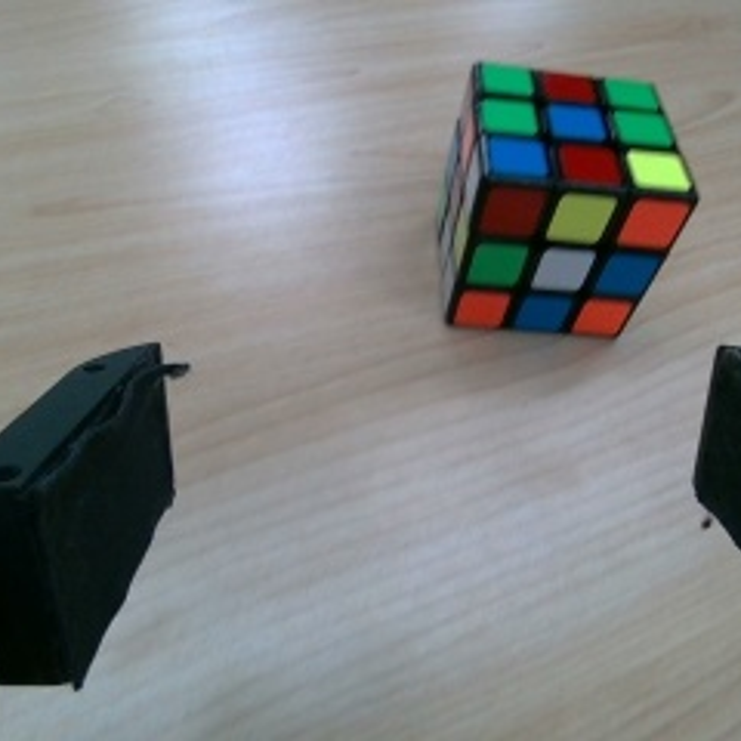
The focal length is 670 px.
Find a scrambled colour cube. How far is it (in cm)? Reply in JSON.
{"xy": [569, 196], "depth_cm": 16.9}
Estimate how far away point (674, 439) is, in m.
0.191
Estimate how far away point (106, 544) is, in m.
0.079
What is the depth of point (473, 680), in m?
0.147
